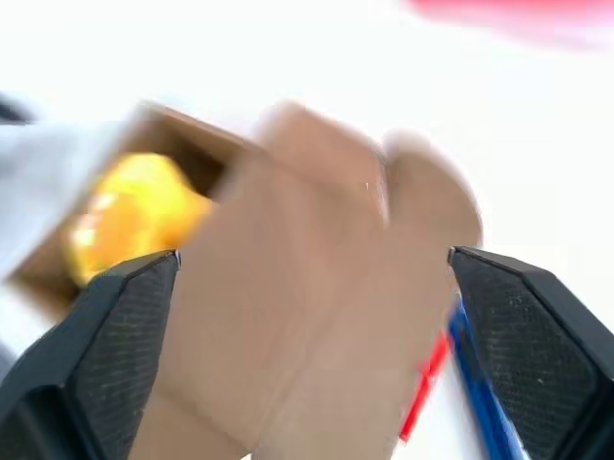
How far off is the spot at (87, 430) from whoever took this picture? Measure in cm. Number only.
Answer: 5.7
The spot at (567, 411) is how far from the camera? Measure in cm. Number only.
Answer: 6.3
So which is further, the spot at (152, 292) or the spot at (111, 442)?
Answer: spot at (152, 292)
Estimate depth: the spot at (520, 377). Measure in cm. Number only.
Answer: 7.5
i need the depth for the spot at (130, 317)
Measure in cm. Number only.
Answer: 7.2
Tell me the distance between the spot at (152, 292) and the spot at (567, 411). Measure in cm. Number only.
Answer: 8.1
